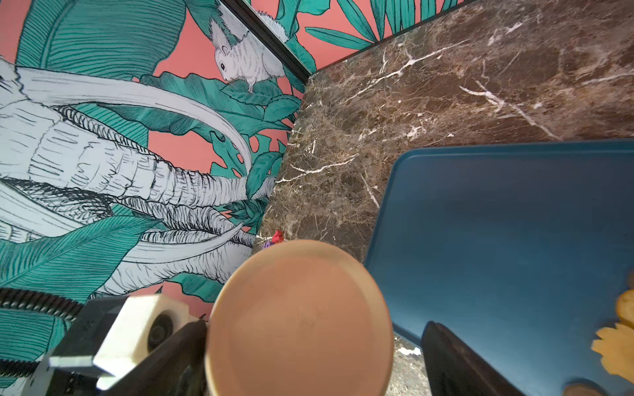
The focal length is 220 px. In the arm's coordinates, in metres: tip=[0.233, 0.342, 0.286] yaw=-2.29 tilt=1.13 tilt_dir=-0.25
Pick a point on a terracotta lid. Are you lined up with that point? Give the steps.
Terracotta lid: at (300, 336)
Where the gripper would land if lowered vertically: (315, 330)
Offset right in the picture ~ -0.004 m
Offset up in the picture ~ -0.002 m
Picture right, in the arm's axes = (cos(yaw), sin(yaw)) = (cos(-2.29), sin(-2.29)) = (-0.659, -0.752)
Picture up, in the arm's axes = (-sin(yaw), cos(yaw)) = (0.752, -0.659)
Move = offset right * picture right + offset up * picture up = -0.004 * (-0.659, -0.752) + (-0.002) * (0.752, -0.659) = (0.001, 0.004) m
Goal = tip + move = (0.233, 0.342) + (0.001, 0.004) = (0.234, 0.346) m
Distance to move = sqrt(0.001**2 + 0.004**2) = 0.004 m
Lined up (within 0.02 m)? 0.004 < 0.02, so yes
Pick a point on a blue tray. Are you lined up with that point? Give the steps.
Blue tray: at (500, 253)
Where the gripper would land if lowered vertically: (315, 330)
Offset right in the picture ~ 0.056 m
Offset up in the picture ~ 0.077 m
Picture right, in the arm's axes = (cos(yaw), sin(yaw)) = (cos(-2.29), sin(-2.29)) = (-0.659, -0.752)
Picture up, in the arm's axes = (-sin(yaw), cos(yaw)) = (0.752, -0.659)
Move = offset right * picture right + offset up * picture up = 0.056 * (-0.659, -0.752) + 0.077 * (0.752, -0.659) = (0.021, -0.093) m
Goal = tip + move = (0.233, 0.342) + (0.021, -0.093) = (0.254, 0.249) m
Distance to move = sqrt(0.021**2 + (-0.093)**2) = 0.095 m
Lined up (within 0.02 m)? 0.095 >= 0.02, so no
